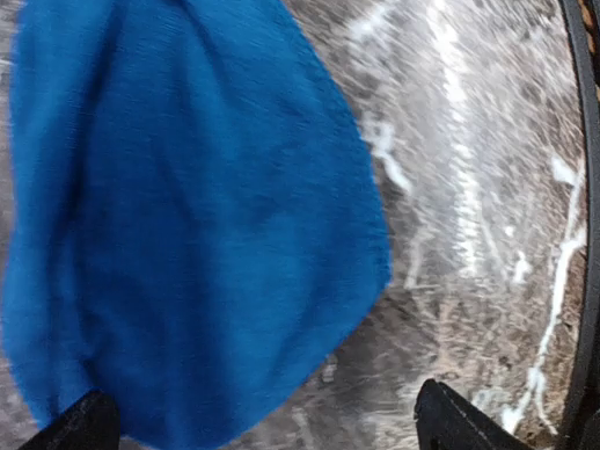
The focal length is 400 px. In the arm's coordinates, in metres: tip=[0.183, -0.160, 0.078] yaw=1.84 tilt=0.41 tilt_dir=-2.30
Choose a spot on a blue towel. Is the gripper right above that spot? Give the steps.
Blue towel: pixel (200, 247)
Going straight down, the gripper lands at: (299, 334)
Offset right in the picture: about -0.036 m
Offset up in the picture: about 0.033 m
Picture right, in the arm's axes = (cos(yaw), sin(yaw)) = (cos(1.84), sin(1.84)) = (-0.266, 0.964)
Picture up, in the arm's axes = (-sin(yaw), cos(yaw)) = (-0.964, -0.266)
Move = offset right * picture right + offset up * picture up = -0.036 * (-0.266, 0.964) + 0.033 * (-0.964, -0.266) = (-0.022, -0.043) m
Target = tip + move = (0.183, -0.160) + (-0.022, -0.043) = (0.161, -0.203) m
Length of the move = sqrt((-0.022)^2 + (-0.043)^2) = 0.048 m
Lined up (within 0.02 m)? 0.048 >= 0.02, so no
